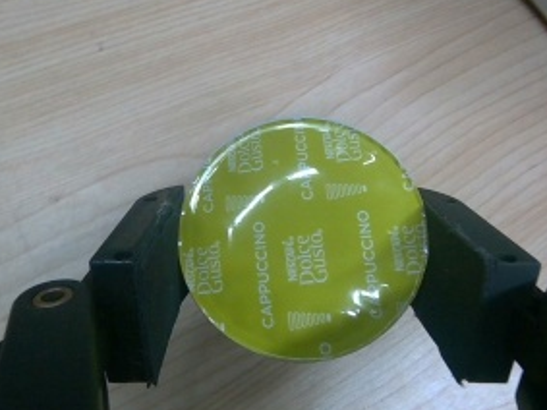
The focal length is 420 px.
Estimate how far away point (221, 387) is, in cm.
13.7
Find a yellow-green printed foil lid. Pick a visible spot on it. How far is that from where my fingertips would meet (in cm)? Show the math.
Where the fingertips would meet: pixel (291, 233), depth ≈ 11.4 cm
Yellow-green printed foil lid: pixel (302, 238), depth ≈ 7.8 cm
Ahead = object depth − fingertip depth = 7.8 − 11.4 = -3.6 cm
Right of the fingertips ≈ -0.1 cm
Down from the fingertips ≈ -0.1 cm
Total distance = √(ahead² + right² + down²) = √((-3.6)² + (-0.1)² + (-0.1)²) = 3.6 cm
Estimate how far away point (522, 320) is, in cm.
6.8
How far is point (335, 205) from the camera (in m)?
0.08
